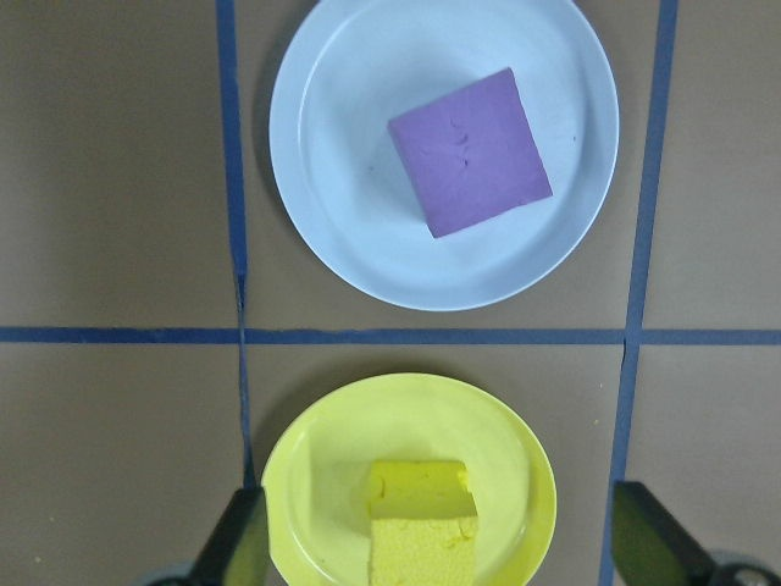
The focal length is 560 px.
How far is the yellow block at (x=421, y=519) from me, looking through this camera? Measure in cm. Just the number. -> 31
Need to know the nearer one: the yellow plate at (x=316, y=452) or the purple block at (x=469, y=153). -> purple block
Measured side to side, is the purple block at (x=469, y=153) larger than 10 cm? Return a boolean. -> false
